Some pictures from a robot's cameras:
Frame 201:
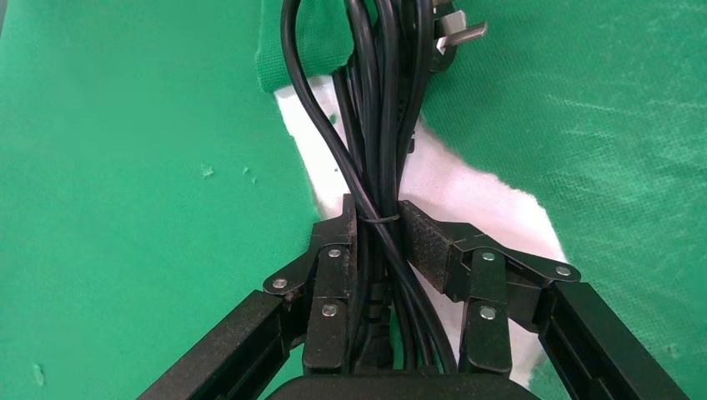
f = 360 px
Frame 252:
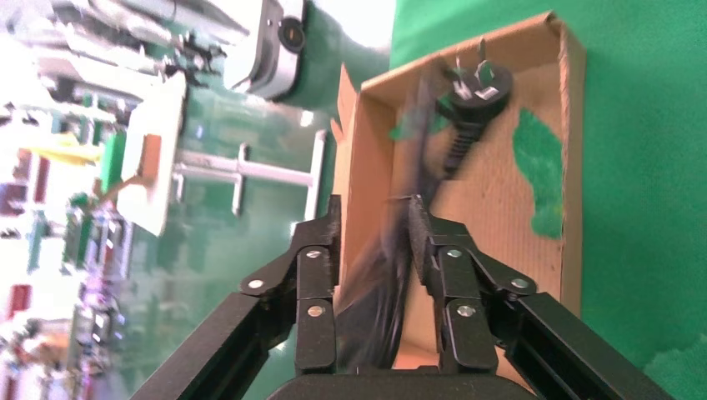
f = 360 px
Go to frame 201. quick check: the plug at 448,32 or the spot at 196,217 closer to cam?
plug at 448,32
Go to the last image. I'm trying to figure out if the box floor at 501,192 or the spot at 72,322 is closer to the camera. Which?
box floor at 501,192
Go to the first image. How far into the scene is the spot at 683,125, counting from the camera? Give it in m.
0.143
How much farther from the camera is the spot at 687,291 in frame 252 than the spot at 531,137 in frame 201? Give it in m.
0.038
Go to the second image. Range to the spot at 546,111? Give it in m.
0.257
